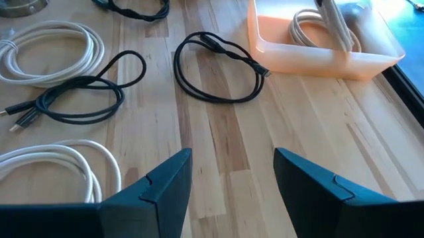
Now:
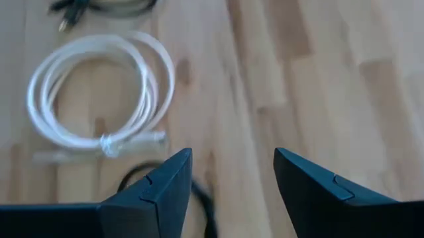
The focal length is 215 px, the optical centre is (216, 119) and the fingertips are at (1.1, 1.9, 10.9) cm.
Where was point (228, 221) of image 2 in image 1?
out of view
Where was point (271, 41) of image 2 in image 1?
[214, 154]
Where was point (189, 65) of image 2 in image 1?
[138, 173]
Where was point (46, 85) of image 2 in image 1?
out of view
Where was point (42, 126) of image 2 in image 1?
out of view
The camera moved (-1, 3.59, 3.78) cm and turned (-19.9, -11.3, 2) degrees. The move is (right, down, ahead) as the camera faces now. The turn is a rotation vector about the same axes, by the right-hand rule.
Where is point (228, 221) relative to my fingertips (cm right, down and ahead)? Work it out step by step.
Same point in image 1: out of view, so can't triangulate
Estimated depth ~ 21.6 cm
Right of the camera ~ 1.3 cm
Down from the camera ~ 10.4 cm
From the fingertips = (right, down, depth) - fingertips = (1.3, 10.4, 21.6) - (1.1, 1.9, 10.9) = (0.2, 8.5, 10.7) cm
If I closed now, would that point be between the fingertips? no
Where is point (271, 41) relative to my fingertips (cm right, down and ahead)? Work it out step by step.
Same point in image 1: (214, 154)
Lens distortion: small
Without the rotation = (214, 154) rotated by (19.9, 11.3, -2) degrees = (257, 78)
Shift in y = 78 - 41 = 37 px
Pixels from centre = 78 - 119 = -41 px
Depth = (focal length * move down - pixels from centre * move ahead) / shift = (215 * 3.59 - (-41) * 3.78) / 37 = (771.85 - (-154.98)) / 37 = 926.83 / 37 = 25.0 cm
Right of the camera = (x - centre x) * depth / focal length = (271 - 216) * 25.0 / 215 = 6.4 cm
Down from the camera = (y - centre y) * depth / focal length = (41 - 119) * 25.0 / 215 = -9.1 cm
From the fingertips = (right, down, depth) - fingertips = (6.4, -9.1, 25.0) - (1.1, 1.9, 10.9) = (5.3, -11.0, 14.1) cm
If I closed now, would that point be between the fingertips? no
